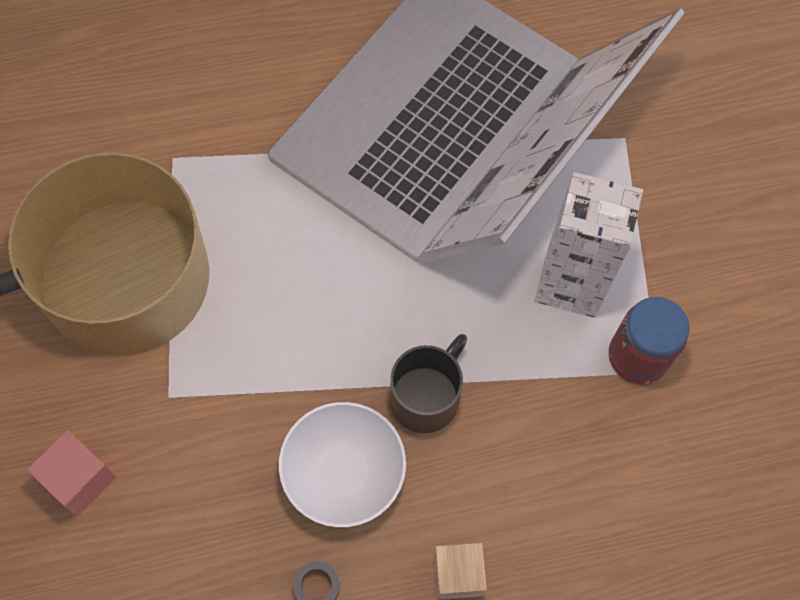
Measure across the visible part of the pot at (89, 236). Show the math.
Physical size ≈ 22.2 cm
Edges: (26, 195), (199, 307)
Apparent size = √((199 - 26)² + (307 - 195)²) = 206 px
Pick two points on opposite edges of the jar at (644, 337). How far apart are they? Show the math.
Physical size ≈ 6.8 cm
Edges: (621, 322), (675, 358)
Apparent size = √((675 - 621)² + (358 - 322)²) = 65 px
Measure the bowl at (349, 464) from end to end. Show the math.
Physical size ≈ 13.4 cm
Edges: (279, 464), (405, 464)
Apparent size = 405 - 279 = 126 px
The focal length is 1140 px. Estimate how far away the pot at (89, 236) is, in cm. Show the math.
Depth = focal length × physical size / apparent size = 1140 × 22.2 / 206 = 122.9 cm
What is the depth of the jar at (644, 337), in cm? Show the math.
Depth = focal length × physical size / apparent size = 1140 × 6.8 / 65 = 119.3 cm
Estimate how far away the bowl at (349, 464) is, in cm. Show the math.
Depth = focal length × physical size / apparent size = 1140 × 13.4 / 126 = 121.2 cm
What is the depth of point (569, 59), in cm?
142.9
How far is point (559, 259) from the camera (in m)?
1.198
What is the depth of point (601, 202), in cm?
114.1
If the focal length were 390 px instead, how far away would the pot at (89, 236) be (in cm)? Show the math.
Depth = focal length × physical size / apparent size = 390 × 22.2 / 206 = 42.0 cm
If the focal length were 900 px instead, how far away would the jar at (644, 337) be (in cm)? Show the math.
Depth = focal length × physical size / apparent size = 900 × 6.8 / 65 = 94.2 cm
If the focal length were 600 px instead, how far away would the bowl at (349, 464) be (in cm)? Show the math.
Depth = focal length × physical size / apparent size = 600 × 13.4 / 126 = 63.8 cm
